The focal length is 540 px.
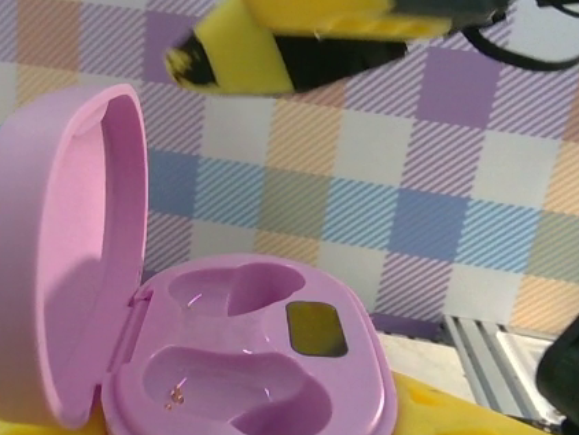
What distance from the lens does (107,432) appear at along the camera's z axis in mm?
65

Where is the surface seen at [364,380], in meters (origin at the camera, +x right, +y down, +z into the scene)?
(0.010, 0.021, 0.072)

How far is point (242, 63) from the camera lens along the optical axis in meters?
0.250

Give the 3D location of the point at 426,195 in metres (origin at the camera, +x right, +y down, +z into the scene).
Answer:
(0.173, -0.028, 0.701)

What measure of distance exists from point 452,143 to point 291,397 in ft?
2.136

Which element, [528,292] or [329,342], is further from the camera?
[528,292]

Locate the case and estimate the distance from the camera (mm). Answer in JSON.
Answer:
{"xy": [254, 382], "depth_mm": 73}

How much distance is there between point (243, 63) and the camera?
251 mm

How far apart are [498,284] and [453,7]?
2.092ft

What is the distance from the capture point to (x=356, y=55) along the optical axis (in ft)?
0.805

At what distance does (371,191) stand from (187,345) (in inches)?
25.30

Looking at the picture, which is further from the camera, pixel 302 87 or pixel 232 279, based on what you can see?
pixel 302 87

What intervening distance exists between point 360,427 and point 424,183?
657mm

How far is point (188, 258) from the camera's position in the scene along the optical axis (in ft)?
2.461

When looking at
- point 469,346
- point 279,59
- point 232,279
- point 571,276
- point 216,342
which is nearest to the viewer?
point 216,342

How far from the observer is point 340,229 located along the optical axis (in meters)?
0.722

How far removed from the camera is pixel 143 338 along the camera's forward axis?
0.076 meters

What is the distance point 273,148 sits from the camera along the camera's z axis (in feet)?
2.291
